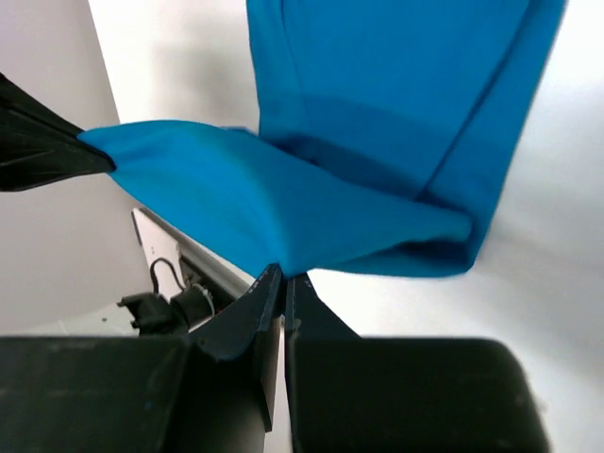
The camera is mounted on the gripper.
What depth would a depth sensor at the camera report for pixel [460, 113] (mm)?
Pixel [460, 113] sits about 220 mm away.
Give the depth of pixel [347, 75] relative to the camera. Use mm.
Close to 269 mm.
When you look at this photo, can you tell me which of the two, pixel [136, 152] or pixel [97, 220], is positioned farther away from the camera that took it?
It would be pixel [97, 220].
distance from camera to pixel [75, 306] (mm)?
Close to 792 mm.
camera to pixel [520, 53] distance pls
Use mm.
It's roughly 188 mm from the lens.
